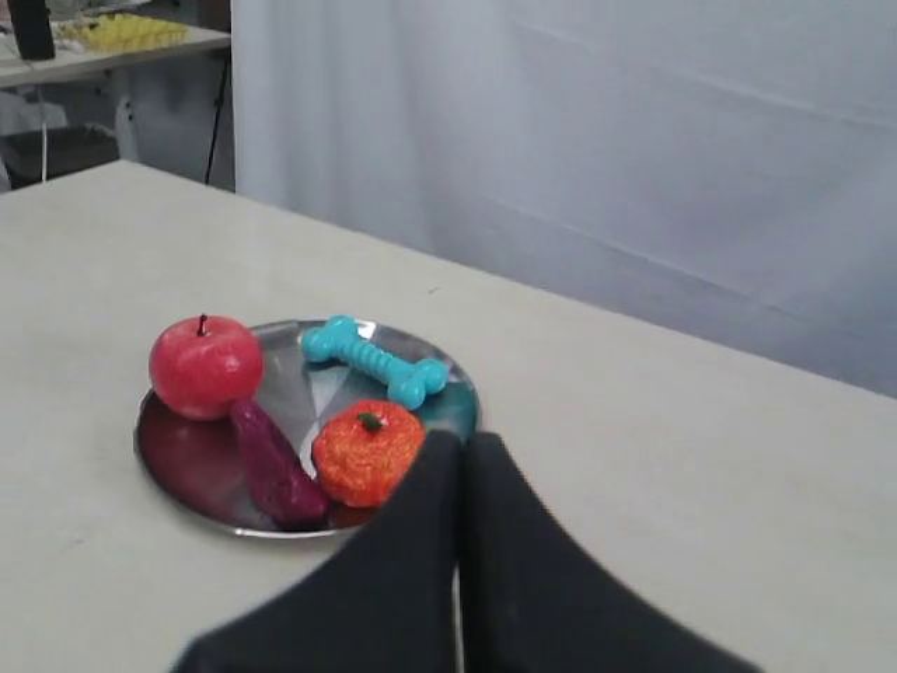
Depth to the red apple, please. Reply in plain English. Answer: The depth is 0.508m.
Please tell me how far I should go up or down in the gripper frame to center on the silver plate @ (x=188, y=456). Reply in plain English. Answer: It's 0.203m down.
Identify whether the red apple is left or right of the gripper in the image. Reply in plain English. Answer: The answer is left.
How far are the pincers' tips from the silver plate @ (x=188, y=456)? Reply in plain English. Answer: About 0.435m.
